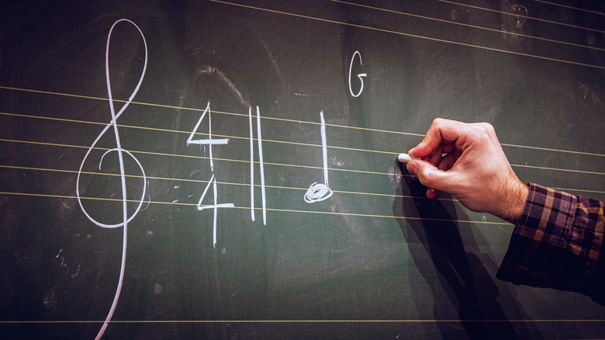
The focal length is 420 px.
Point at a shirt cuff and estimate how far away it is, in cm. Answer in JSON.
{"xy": [553, 243], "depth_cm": 51.5}
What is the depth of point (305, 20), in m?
0.563
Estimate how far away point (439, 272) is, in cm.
57.5
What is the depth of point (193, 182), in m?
0.510
